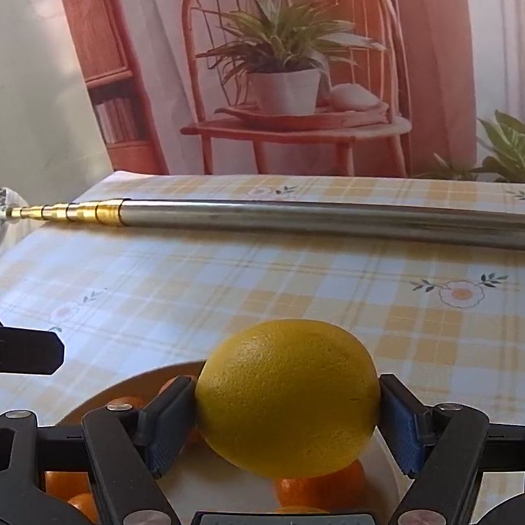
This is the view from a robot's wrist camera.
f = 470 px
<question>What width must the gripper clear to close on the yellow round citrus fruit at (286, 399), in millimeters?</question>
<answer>About 50 millimeters.</answer>
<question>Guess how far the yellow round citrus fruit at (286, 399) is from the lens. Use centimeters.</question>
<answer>I'd say 11.6 centimeters.</answer>
